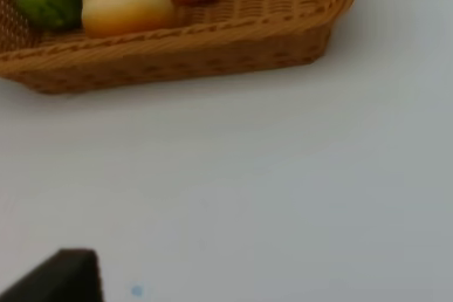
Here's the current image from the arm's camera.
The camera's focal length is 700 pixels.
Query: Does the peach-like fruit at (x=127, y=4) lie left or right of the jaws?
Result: left
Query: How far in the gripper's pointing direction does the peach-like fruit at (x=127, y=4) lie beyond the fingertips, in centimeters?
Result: 39.4
